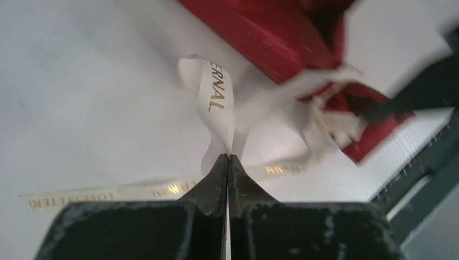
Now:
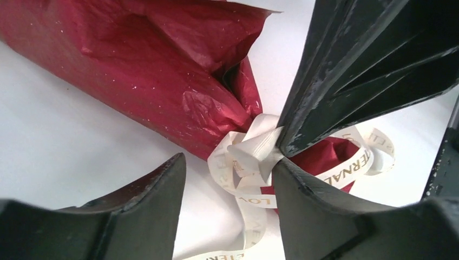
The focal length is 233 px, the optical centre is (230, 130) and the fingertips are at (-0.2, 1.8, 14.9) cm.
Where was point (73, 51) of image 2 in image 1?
[227, 9]
